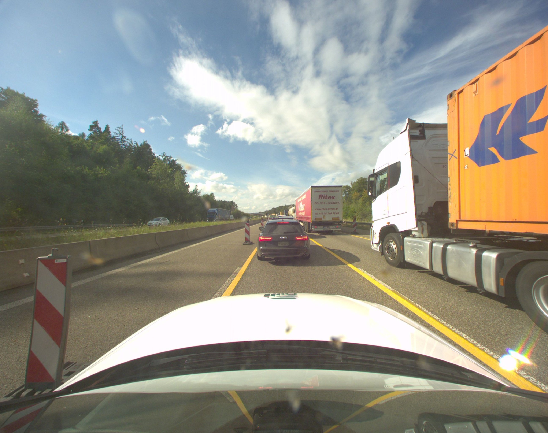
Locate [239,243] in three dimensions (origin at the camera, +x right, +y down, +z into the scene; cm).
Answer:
(-224, 162, 1201)

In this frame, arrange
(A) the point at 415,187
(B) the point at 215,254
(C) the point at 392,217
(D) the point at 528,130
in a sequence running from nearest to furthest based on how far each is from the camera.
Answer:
(D) the point at 528,130 → (A) the point at 415,187 → (C) the point at 392,217 → (B) the point at 215,254

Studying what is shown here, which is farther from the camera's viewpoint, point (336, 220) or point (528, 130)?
point (336, 220)

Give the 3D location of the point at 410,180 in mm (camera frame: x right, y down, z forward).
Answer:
(3314, -865, 5114)

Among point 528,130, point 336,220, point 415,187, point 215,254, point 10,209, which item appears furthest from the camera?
point 10,209

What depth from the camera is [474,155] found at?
3.51m

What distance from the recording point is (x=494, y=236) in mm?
4724

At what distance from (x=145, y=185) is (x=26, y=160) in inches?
952

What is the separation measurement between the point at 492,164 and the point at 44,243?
1063 centimetres

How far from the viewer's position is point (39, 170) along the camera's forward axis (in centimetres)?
2207

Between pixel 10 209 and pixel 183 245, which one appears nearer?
pixel 183 245

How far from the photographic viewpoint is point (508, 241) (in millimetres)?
4227

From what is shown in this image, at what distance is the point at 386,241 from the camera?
6392mm

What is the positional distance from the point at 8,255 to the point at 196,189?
77713 millimetres

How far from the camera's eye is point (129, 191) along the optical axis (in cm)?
3898

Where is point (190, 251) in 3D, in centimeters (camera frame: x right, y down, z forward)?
(-407, 164, 953)

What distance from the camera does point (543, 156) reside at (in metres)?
2.60

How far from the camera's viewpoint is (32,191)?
21810mm

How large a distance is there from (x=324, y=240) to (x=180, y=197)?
5154 cm

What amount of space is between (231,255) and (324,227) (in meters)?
10.3

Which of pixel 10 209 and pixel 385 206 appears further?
pixel 10 209

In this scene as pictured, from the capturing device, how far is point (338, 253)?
8236 millimetres

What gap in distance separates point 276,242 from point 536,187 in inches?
209
